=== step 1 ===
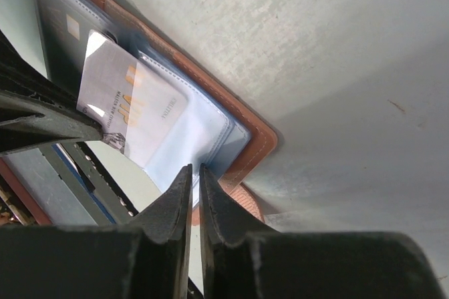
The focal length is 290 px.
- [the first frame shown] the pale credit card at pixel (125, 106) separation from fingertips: 2 inches
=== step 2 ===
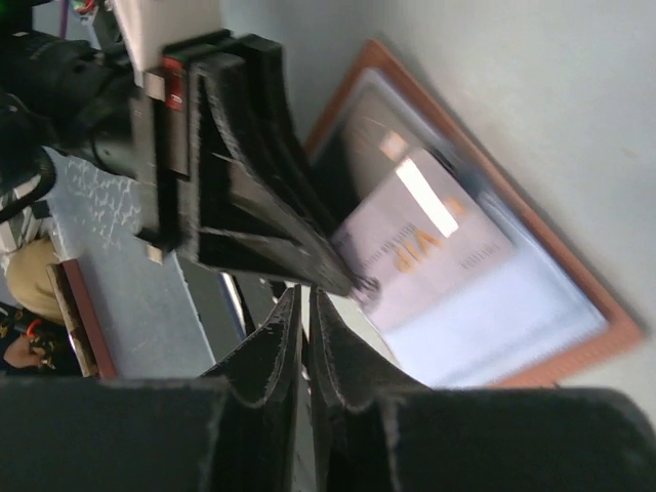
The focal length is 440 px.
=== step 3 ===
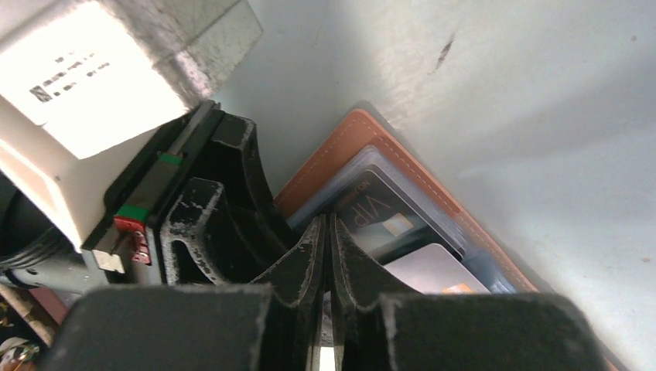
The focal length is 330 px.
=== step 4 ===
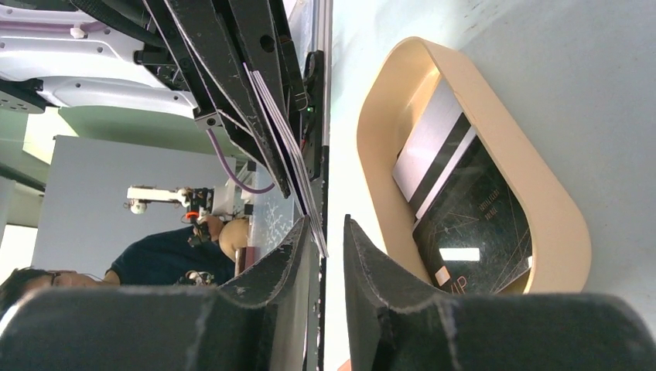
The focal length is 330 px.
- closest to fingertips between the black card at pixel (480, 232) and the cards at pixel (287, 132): The cards
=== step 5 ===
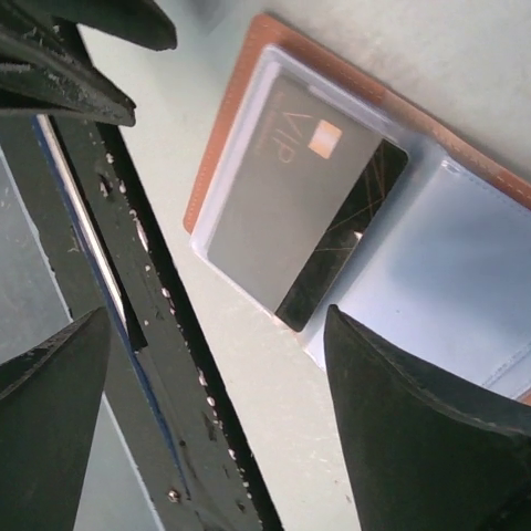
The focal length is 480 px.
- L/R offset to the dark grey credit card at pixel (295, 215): Right 1 inch
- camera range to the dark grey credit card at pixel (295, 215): 7 inches
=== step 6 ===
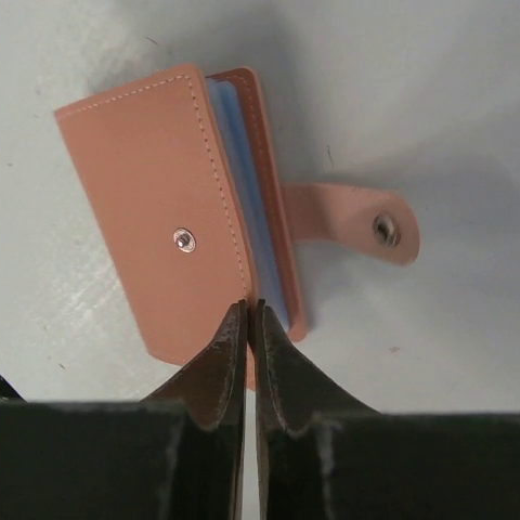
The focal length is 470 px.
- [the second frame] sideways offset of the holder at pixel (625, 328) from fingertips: Right 4 inches
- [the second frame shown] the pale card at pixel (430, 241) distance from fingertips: 3 inches
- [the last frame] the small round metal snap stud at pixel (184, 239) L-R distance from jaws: Left 1 inch
